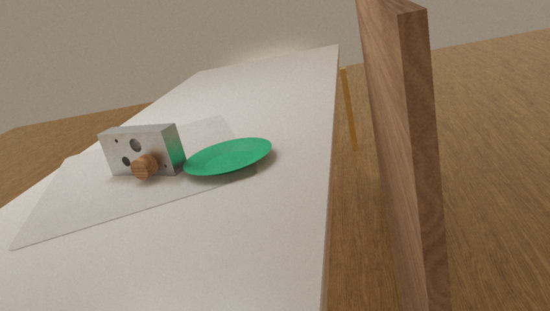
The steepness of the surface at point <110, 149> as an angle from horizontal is 90°.
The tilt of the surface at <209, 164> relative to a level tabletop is 1°.
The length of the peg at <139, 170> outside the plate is 3.2 centimetres.
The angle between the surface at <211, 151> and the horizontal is 21°.
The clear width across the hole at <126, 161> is 2.4 centimetres.
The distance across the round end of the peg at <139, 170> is 4.5 centimetres.
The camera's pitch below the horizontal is 21°.
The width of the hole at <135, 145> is 3.1 centimetres.
